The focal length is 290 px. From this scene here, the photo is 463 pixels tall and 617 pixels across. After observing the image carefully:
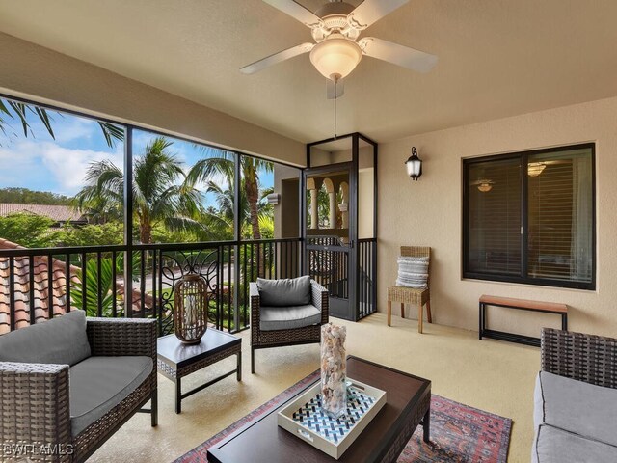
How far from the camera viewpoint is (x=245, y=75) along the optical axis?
2.47 metres

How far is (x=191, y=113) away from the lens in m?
2.97

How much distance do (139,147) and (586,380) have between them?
6.20 metres

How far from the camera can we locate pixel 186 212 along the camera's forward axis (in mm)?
5871

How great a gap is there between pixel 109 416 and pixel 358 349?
224 cm

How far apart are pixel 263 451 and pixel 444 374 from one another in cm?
205

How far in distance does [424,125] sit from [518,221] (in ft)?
5.44

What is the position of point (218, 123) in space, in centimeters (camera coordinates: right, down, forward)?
(-101, -120, 322)

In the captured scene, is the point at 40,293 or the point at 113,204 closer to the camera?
the point at 40,293

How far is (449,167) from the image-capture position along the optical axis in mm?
3854

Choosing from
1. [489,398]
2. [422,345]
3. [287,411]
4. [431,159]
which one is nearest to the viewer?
[287,411]

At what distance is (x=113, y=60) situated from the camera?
87.8 inches

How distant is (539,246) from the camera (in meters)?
3.42

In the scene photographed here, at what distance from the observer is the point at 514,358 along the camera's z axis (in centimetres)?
293

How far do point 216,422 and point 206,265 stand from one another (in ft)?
5.59

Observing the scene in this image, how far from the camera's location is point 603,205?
2.98m

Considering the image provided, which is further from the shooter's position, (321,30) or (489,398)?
(489,398)

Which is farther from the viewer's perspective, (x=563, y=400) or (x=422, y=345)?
(x=422, y=345)

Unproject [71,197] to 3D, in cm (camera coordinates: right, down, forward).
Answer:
(-296, -43, 359)

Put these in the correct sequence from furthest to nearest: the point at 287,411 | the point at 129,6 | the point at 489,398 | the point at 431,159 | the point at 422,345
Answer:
the point at 431,159 → the point at 422,345 → the point at 489,398 → the point at 129,6 → the point at 287,411

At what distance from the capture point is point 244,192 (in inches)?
259

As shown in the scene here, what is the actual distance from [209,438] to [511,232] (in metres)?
3.84

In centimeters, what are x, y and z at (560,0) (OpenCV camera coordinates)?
(144, -132, 164)
